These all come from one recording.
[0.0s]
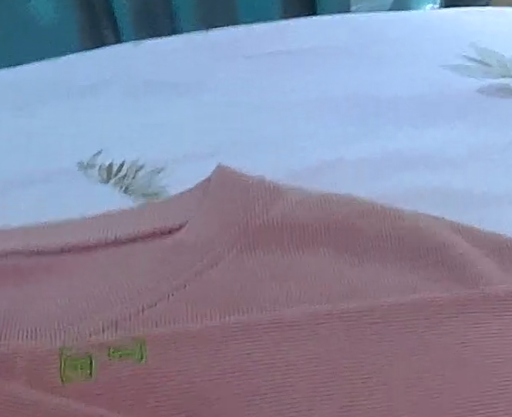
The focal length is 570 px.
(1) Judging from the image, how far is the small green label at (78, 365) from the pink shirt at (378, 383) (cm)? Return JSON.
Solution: {"value_cm": 9.3}
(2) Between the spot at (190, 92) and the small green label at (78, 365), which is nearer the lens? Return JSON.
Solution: {"value": "small green label at (78, 365)"}
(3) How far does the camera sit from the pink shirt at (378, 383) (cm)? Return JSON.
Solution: {"value_cm": 16.0}
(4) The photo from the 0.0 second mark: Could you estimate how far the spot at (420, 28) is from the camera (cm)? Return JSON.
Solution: {"value_cm": 36.6}
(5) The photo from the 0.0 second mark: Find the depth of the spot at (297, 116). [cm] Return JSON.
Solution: {"value_cm": 28.7}
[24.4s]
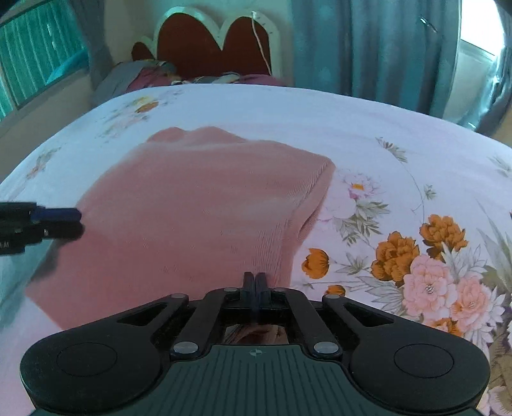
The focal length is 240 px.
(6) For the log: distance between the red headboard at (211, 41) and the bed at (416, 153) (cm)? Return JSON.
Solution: {"value_cm": 145.3}
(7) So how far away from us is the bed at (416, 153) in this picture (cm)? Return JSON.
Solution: {"value_cm": 24.9}
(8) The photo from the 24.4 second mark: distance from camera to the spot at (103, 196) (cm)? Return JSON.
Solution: {"value_cm": 18.8}
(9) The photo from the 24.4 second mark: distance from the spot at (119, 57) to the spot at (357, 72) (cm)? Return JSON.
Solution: {"value_cm": 182.0}
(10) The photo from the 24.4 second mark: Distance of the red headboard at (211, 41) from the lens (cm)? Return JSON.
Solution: {"value_cm": 116.0}
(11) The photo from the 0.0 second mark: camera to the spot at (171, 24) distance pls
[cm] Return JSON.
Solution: {"value_cm": 115.7}
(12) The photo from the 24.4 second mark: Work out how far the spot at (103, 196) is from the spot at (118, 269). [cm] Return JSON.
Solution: {"value_cm": 8.2}
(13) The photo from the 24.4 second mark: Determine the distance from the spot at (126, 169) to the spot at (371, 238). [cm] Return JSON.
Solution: {"value_cm": 24.5}
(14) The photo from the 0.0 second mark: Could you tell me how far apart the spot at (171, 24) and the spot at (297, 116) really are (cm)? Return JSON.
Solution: {"value_cm": 95.3}
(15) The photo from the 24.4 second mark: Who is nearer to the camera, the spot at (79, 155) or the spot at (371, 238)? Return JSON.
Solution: {"value": "spot at (371, 238)"}
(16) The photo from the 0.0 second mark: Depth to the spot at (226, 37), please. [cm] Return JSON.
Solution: {"value_cm": 37.6}
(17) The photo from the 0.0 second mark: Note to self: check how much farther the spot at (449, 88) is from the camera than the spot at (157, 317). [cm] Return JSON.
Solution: {"value_cm": 11.7}
